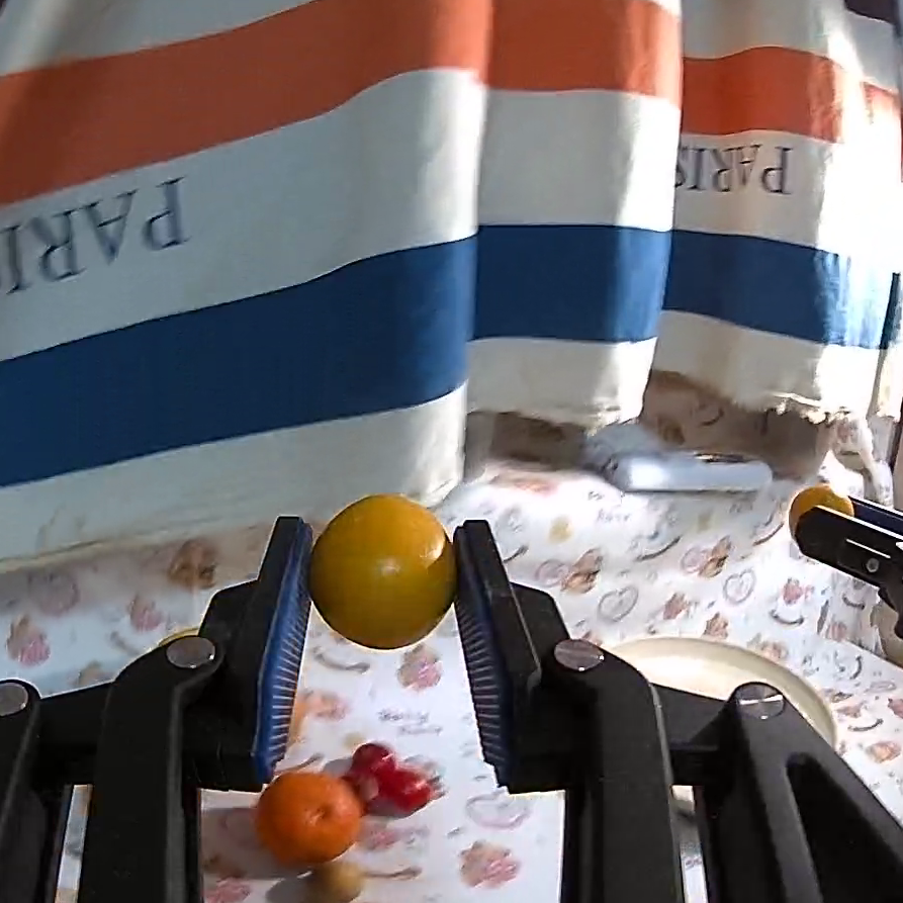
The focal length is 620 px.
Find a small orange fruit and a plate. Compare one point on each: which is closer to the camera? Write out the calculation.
Small orange fruit: pixel (380, 564), depth ≈ 10.6 cm
Plate: pixel (712, 669), depth ≈ 38.9 cm
Comparison: 10.6 < 38.9
Closer to the camera: small orange fruit
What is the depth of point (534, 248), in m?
0.330
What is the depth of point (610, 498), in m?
0.403
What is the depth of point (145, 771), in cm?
5.3
